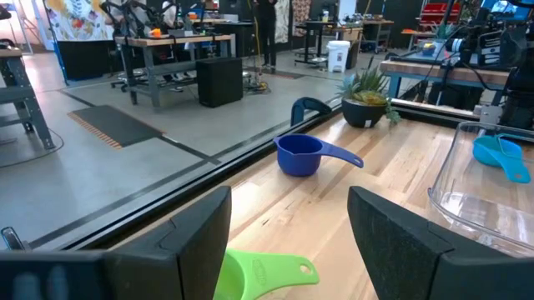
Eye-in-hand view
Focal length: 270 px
In a Cartesian frame with y pointing up over the image, would subtracting the y of the dark blue-purple cup at pixel (292, 142) from the y of the small green plastic measuring cup at pixel (256, 273) give a negative or positive number?
Negative.
Would the dark blue-purple cup at pixel (292, 142) have a bigger row number than the small green plastic measuring cup at pixel (256, 273) in an image array where row 0 is the top?
No.
Would a camera move just long enough to touch the small green plastic measuring cup at pixel (256, 273) be too short to touch the dark blue-purple cup at pixel (292, 142)?
Yes.
